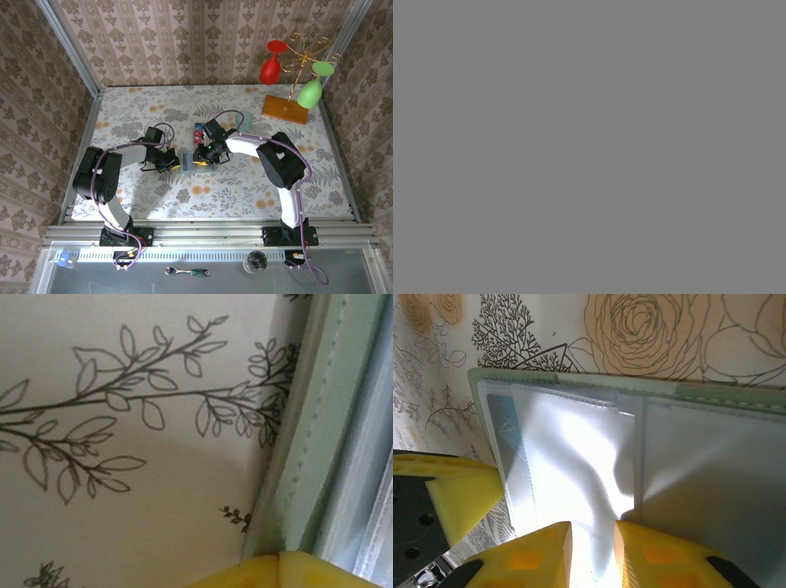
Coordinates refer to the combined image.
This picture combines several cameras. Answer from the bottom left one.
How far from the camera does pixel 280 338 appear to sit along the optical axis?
0.075 m

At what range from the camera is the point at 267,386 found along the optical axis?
0.256 feet

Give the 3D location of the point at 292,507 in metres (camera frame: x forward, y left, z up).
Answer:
(0.087, -0.016, -0.011)

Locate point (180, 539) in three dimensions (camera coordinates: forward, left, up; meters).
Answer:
(0.084, 0.002, -0.015)

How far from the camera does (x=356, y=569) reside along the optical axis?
0.333 ft

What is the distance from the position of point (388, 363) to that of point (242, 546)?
0.041m

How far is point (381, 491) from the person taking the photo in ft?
0.302

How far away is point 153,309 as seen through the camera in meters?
0.063

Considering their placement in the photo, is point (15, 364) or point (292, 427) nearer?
point (15, 364)

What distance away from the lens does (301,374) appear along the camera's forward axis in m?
0.075

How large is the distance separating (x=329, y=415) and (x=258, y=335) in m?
0.018

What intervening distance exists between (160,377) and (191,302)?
0.010 metres

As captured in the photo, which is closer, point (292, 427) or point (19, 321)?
point (19, 321)

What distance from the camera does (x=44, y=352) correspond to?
6.0 centimetres

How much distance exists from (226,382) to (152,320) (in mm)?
15

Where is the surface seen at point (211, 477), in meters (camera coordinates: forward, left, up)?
(0.081, -0.002, -0.005)

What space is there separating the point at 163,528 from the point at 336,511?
0.030 m

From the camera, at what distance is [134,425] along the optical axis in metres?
0.070

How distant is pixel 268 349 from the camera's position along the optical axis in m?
0.075

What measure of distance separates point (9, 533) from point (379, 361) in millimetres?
56
